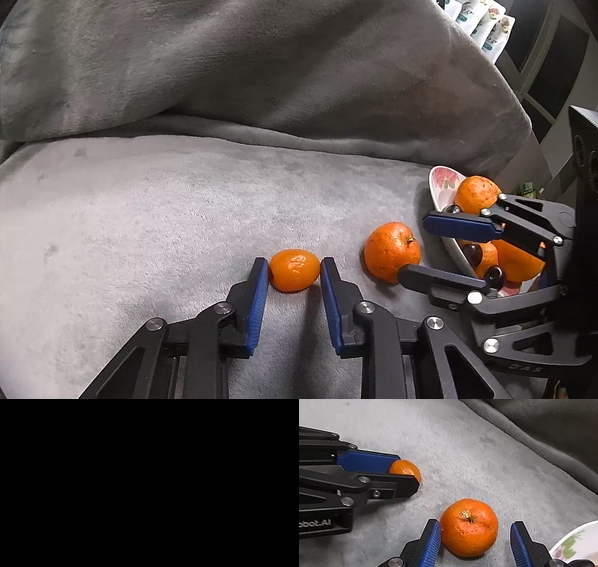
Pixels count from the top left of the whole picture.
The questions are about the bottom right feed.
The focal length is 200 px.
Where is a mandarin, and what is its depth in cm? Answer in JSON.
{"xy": [469, 528], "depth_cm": 12.3}
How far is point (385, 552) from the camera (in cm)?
13.1
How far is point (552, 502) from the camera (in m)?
0.177
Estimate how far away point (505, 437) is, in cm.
21.9
